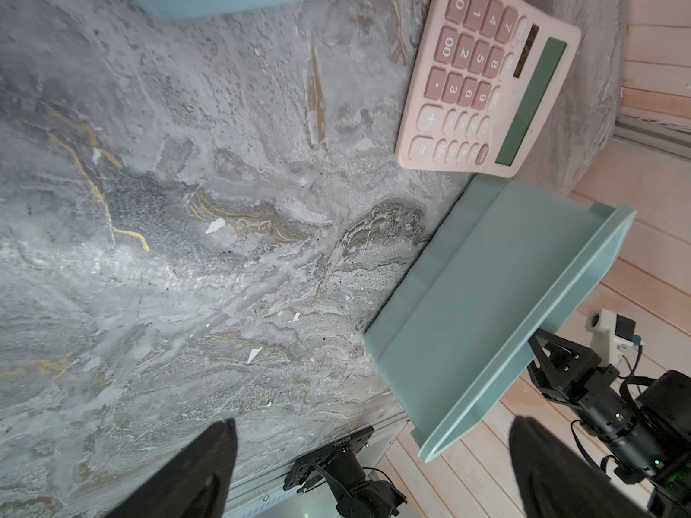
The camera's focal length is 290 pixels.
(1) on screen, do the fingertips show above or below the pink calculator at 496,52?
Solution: below
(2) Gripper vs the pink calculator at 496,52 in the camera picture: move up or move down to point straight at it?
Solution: up
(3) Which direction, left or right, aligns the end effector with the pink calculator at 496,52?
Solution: right
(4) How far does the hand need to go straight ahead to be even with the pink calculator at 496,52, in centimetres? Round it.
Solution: 20 centimeters
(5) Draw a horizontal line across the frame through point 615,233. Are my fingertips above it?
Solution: no
